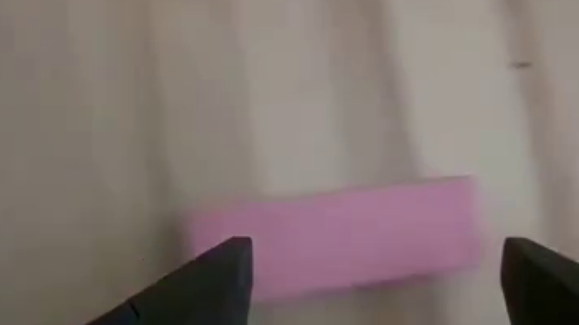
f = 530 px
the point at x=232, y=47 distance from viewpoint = 15.0 centimeters
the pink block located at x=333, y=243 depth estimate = 14.0 centimeters
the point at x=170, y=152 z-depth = 14.3 centimeters
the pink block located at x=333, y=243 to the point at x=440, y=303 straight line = 3.8 centimeters
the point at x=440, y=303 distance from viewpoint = 14.9 centimeters
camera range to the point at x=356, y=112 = 15.4 centimeters
